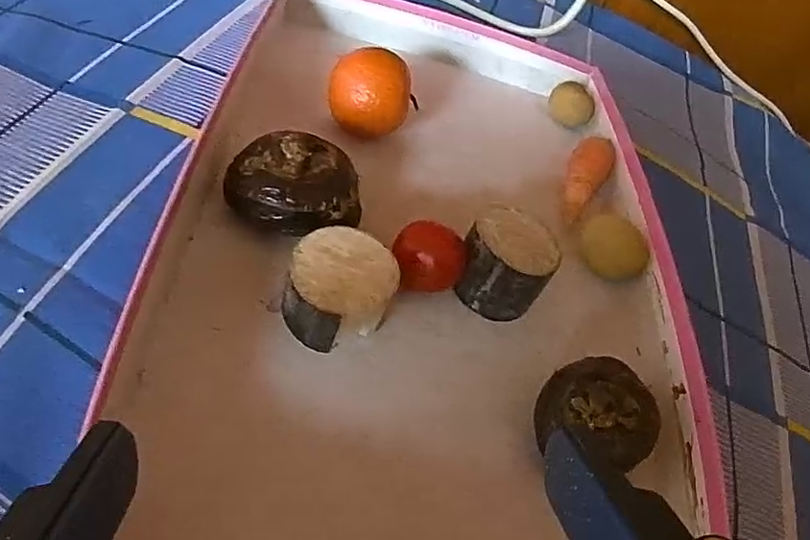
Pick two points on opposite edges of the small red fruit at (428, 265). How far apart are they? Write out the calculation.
True span ~ 2.4 cm
Edges: (428, 220), (428, 291)
Span in the image = 291 - 220 = 71 px
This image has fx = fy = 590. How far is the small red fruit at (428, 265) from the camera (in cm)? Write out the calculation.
Distance = focal length * true span / span in the image = 590 * 2.4 / 71 = 19.9 cm
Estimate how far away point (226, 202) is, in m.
0.22
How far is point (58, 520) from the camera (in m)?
0.08
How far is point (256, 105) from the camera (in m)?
0.25
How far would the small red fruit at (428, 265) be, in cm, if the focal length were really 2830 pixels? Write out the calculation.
Distance = focal length * true span / span in the image = 2830 * 2.4 / 71 = 95.7 cm
